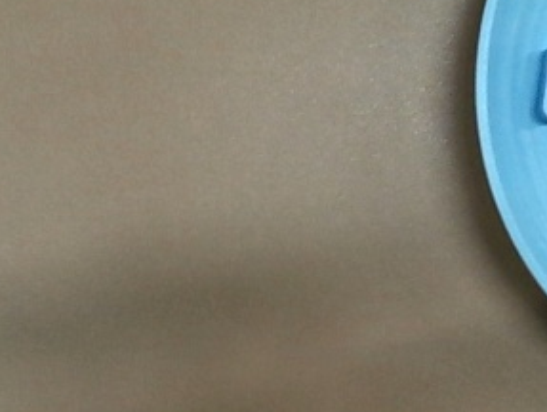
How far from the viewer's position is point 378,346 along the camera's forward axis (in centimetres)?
24.3

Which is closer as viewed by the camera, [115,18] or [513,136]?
[513,136]

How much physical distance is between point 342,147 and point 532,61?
6.4 cm

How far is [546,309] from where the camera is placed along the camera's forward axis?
23.8 centimetres

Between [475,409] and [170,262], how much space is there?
11.3 cm

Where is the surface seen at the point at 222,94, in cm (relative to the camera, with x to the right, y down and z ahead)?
(-1.7, -3.6, 24.5)

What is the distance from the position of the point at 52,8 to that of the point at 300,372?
0.482ft

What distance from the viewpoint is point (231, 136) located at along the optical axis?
0.245 metres

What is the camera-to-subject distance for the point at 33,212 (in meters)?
0.252

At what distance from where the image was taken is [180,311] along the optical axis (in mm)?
249

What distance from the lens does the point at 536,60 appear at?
22.8cm

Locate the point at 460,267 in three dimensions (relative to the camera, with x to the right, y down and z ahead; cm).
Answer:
(6.1, 2.0, 24.0)

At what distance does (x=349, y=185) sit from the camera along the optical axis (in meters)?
0.242

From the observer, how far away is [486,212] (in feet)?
0.783

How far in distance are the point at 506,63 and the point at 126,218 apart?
130 mm

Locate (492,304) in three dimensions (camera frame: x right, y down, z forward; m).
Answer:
(0.072, 0.032, 0.239)

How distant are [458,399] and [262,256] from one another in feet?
0.265

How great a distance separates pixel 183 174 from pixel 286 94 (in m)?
0.043

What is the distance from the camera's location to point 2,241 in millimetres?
254
